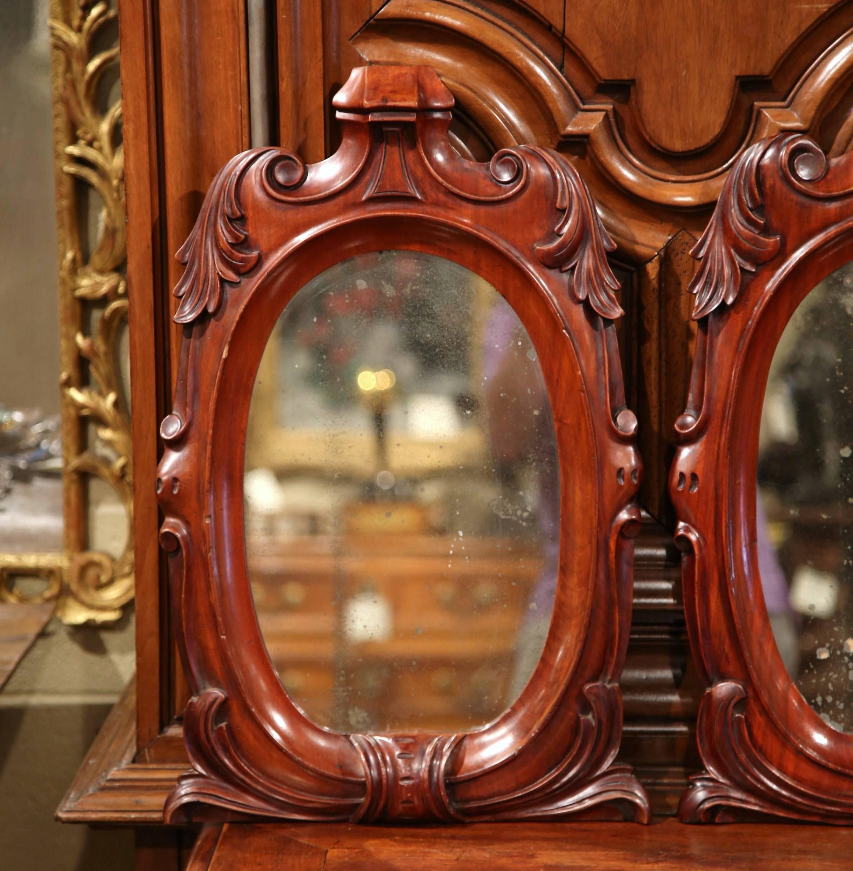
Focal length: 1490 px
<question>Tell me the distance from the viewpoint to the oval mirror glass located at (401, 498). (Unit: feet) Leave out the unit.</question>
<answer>4.3</answer>
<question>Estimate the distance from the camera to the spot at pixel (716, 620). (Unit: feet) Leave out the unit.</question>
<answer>4.2</answer>
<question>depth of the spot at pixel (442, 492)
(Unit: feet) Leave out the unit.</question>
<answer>4.3</answer>
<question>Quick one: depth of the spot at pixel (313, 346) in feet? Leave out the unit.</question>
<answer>4.3</answer>
